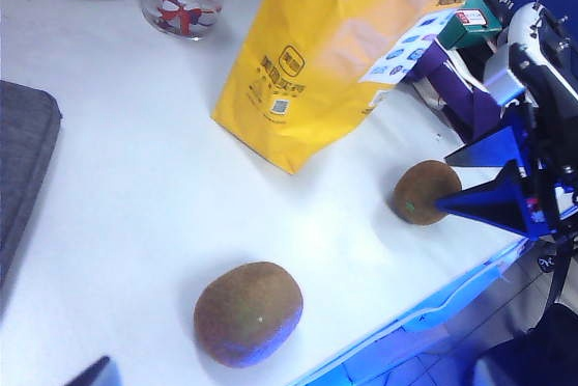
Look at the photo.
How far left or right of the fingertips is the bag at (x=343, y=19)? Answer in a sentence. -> To line the gripper up with the bag at (x=343, y=19), it needs to move 1 centimeter right.
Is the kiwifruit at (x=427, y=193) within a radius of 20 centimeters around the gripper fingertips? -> No.
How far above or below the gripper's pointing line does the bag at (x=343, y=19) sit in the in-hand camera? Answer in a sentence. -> The gripper's vertical error to the bag at (x=343, y=19), expressed in its own frame, is 2 centimeters up.
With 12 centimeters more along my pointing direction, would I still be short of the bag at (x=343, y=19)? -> Yes.
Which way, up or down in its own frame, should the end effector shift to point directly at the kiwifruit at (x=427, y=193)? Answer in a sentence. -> For pointing at the kiwifruit at (x=427, y=193), the required vertical shift in gripper coordinates is down.
